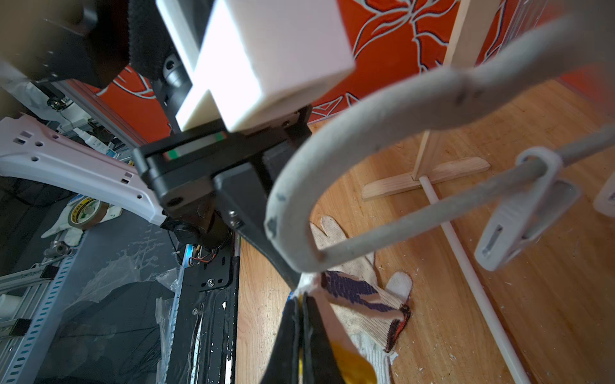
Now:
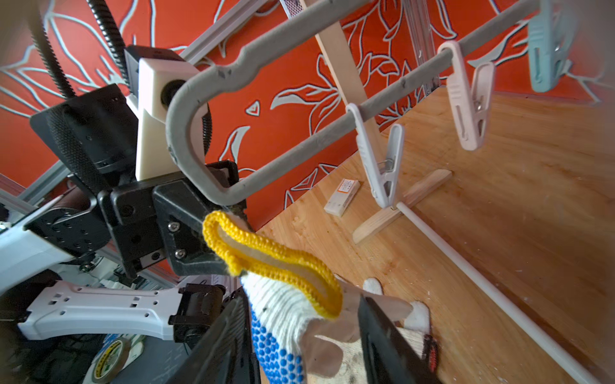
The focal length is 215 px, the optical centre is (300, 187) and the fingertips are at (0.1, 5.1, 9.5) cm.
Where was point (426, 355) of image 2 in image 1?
[398, 318]
